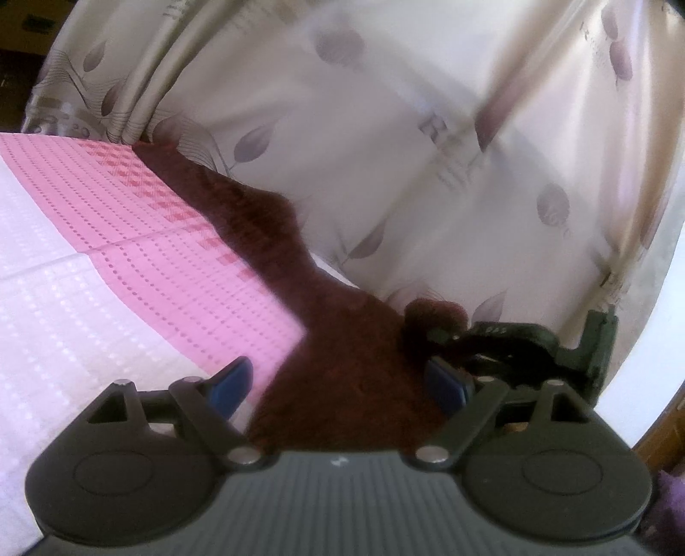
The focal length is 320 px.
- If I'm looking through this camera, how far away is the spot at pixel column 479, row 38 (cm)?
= 40.0
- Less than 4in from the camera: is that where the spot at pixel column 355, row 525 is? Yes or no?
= Yes.
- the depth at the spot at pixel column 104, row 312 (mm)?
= 155
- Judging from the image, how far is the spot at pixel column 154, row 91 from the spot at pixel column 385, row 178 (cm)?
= 44.4
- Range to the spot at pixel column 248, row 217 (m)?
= 0.393
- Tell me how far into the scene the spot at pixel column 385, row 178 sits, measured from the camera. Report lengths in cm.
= 48.7
